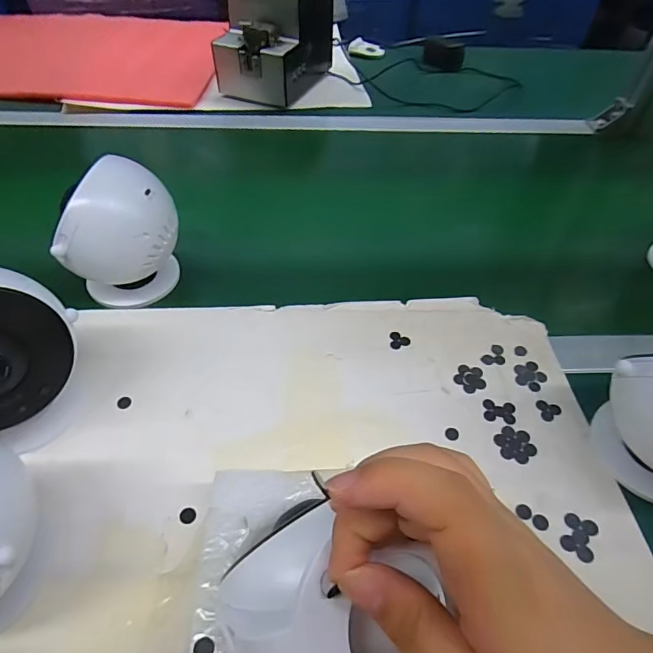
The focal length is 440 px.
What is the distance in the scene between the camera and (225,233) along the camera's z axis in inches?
47.86

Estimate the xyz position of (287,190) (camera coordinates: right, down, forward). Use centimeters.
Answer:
(-10.7, -36.9, 120.4)

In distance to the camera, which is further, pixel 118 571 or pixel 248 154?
pixel 248 154

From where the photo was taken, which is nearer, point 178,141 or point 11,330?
point 11,330

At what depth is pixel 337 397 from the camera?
1.176 feet

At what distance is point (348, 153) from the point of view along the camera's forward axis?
1167 millimetres

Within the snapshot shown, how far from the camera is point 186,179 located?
1132mm

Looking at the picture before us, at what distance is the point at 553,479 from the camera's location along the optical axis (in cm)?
32.2

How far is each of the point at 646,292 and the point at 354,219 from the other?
71.5 cm

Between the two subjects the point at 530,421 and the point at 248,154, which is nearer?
the point at 530,421

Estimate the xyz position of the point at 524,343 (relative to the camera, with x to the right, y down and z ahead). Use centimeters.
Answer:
(17.8, 1.5, 39.9)

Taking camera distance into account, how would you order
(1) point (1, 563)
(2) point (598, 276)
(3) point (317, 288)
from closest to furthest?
1. (1) point (1, 563)
2. (2) point (598, 276)
3. (3) point (317, 288)

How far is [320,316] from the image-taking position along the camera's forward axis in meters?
0.411

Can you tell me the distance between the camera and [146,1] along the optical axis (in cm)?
92.2

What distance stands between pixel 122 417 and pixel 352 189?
99.3 cm

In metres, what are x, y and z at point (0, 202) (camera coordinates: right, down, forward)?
(-0.669, -0.254, 0.913)

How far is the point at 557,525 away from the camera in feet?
0.985

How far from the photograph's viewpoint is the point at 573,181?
34.64 inches

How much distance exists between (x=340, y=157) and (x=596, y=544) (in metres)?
1.067

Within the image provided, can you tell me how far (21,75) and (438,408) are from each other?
927 mm

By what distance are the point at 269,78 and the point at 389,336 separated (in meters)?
0.498

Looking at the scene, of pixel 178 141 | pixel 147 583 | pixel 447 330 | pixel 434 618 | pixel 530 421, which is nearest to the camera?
pixel 434 618

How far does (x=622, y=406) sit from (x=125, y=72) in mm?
973
